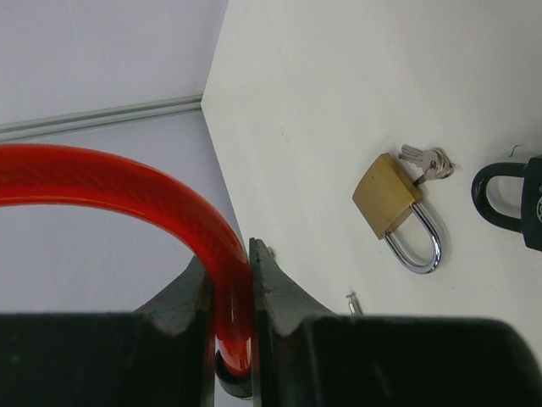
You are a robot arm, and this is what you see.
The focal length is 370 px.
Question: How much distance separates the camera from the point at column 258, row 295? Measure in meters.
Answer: 0.09 m.

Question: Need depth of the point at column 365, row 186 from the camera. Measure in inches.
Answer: Around 14 in.

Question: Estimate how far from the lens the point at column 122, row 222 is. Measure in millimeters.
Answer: Maybe 751 mm.

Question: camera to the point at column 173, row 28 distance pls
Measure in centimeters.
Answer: Roughly 62 cm from the viewpoint.

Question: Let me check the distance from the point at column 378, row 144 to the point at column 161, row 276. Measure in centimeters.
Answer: I'd say 56 cm.

